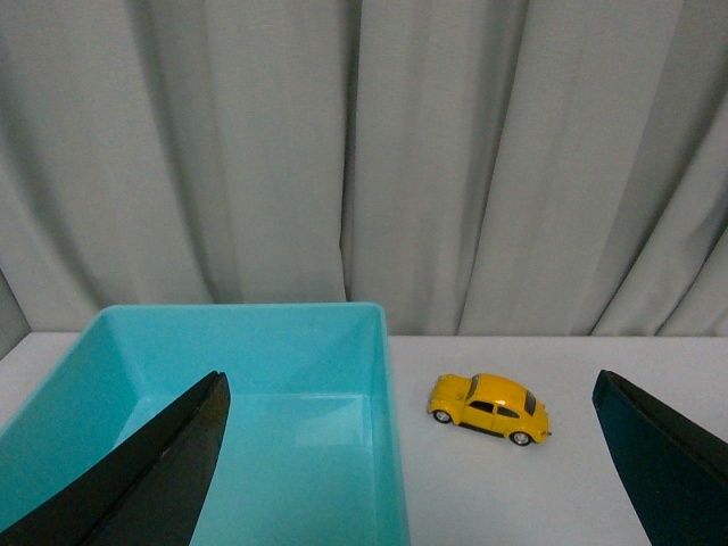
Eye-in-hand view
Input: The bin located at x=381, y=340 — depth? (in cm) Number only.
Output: 35.9
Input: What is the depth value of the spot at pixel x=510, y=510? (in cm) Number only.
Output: 34.7
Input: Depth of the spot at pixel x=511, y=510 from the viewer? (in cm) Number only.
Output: 34.7
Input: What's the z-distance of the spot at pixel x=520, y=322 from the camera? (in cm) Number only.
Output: 50.9
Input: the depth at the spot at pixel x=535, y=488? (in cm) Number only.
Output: 36.2
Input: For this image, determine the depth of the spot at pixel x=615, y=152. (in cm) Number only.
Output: 38.8
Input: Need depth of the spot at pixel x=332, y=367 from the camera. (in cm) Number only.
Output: 42.2
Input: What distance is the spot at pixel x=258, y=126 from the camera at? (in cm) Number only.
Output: 37.4
